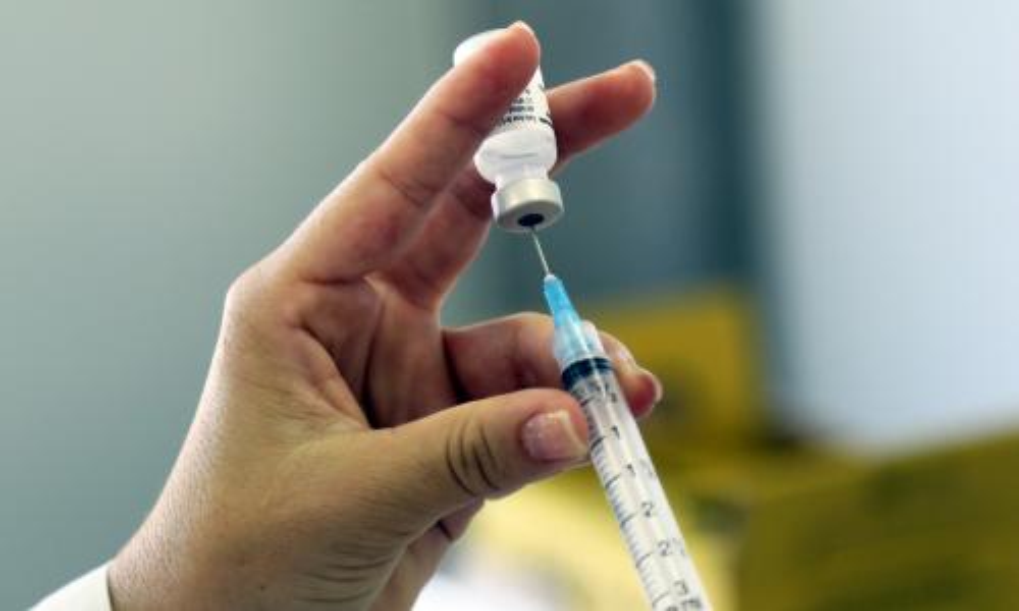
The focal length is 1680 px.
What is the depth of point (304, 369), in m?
0.34
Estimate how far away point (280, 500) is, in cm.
32.5
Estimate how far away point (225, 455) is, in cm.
33.3
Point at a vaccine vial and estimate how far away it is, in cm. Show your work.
Location: (520, 155)
Opposite edges: (496, 31), (532, 229)
Size in the image = sqrt((532 - 496)^2 + (229 - 31)^2) = 201 px
True size: about 4.0 cm
Depth = focal length * true size / size in the image = 1680 * 4.0 / 201 = 33.4 cm
